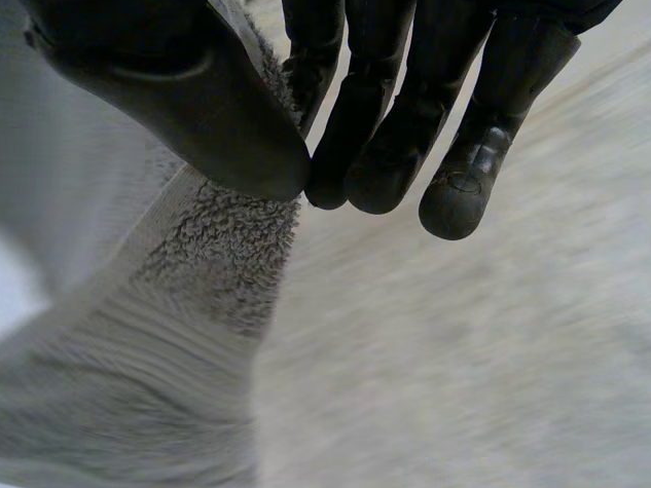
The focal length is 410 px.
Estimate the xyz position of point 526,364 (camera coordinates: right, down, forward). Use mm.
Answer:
(236, 142, 477)

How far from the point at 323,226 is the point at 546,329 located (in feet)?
1.086

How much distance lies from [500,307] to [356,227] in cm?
22.7

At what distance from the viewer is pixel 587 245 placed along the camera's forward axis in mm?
475

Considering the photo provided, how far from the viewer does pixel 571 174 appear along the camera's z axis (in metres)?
0.500

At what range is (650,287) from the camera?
442 millimetres

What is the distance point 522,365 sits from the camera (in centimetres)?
47.8

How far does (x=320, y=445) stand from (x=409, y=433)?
0.404 ft

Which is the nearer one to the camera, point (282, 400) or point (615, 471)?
point (615, 471)

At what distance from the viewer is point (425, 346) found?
528 mm

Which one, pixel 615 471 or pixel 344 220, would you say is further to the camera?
pixel 344 220

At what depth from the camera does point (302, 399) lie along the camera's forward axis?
0.571 meters

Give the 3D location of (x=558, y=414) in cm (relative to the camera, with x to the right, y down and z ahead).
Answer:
(26.1, 19.1, 45.3)

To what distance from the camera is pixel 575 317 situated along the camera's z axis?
0.467 metres

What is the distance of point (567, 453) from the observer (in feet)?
1.451

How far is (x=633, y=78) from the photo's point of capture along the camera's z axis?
48.8 cm

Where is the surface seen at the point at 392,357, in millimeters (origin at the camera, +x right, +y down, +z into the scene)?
(89, 150, 541)

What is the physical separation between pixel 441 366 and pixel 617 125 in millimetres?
364

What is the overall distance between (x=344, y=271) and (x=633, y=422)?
373 mm

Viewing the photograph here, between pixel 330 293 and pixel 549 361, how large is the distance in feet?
0.953
